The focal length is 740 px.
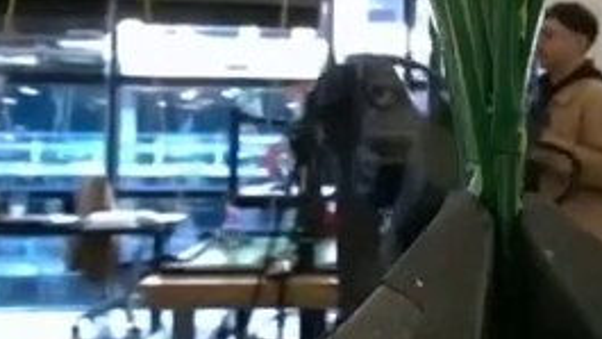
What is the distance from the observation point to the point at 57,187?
493.1 centimetres

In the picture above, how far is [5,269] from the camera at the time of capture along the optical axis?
4836 mm

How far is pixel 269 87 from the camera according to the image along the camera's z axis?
5.052 metres

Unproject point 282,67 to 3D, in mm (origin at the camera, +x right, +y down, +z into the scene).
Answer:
(-108, -702, 5081)

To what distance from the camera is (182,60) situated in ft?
16.617

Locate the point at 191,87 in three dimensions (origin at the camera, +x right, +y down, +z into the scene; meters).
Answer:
(-0.697, -0.550, 5.039)

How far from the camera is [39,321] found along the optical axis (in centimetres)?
485.6

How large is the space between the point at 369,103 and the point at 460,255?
1.676 ft

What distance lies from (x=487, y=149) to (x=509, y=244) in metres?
0.016

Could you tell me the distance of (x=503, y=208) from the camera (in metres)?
0.097

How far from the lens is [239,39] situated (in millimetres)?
5080

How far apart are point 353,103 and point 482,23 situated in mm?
527

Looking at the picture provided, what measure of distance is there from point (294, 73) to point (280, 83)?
113mm

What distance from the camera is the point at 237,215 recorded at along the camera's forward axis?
355.9 centimetres

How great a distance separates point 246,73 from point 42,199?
1.462 metres

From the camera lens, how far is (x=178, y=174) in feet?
16.274

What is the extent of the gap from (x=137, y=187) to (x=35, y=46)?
1.185m

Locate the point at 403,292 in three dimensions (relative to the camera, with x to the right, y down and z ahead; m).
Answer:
(0.010, 0.012, 0.075)
